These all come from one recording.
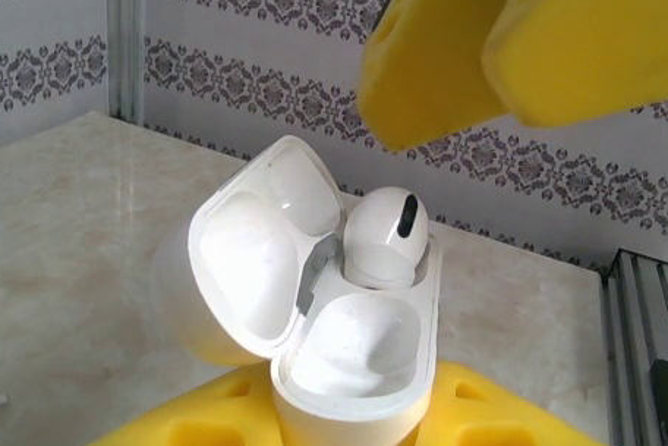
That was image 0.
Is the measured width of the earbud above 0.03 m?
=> No
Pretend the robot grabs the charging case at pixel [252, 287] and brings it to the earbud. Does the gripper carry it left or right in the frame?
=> Right
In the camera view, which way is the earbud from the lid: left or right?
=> Right
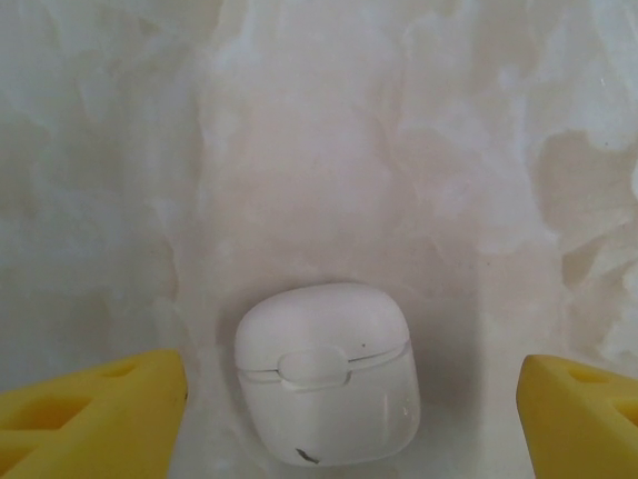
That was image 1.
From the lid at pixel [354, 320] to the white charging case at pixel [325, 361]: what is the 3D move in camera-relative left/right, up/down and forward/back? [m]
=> 0.007 m to the left, 0.009 m down, 0.002 m back
